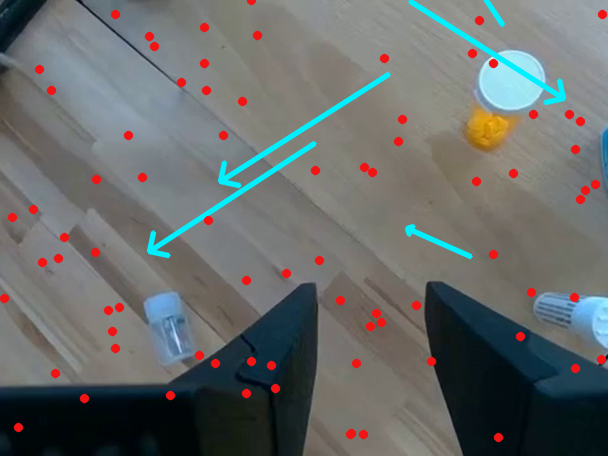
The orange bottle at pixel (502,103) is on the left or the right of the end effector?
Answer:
right
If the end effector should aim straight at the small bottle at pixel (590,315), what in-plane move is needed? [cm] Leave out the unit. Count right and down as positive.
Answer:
[+8.0, +2.5]
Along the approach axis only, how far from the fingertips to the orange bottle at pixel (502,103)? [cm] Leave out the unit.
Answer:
8.1
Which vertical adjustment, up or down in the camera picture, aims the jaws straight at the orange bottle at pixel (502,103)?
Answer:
up
